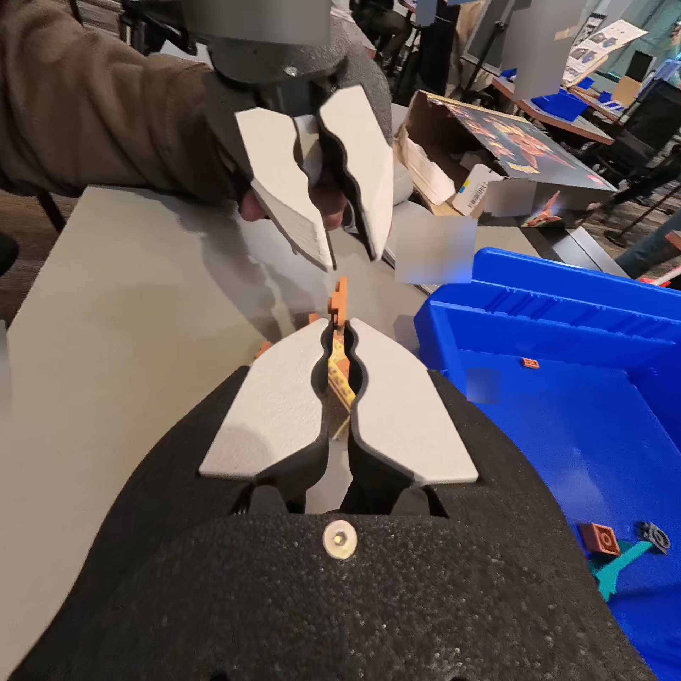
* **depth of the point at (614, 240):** 279.7 centimetres
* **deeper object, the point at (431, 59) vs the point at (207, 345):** The point at (431, 59)
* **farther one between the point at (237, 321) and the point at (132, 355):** The point at (237, 321)
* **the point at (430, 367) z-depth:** 21.2 centimetres
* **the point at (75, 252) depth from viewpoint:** 22.1 centimetres
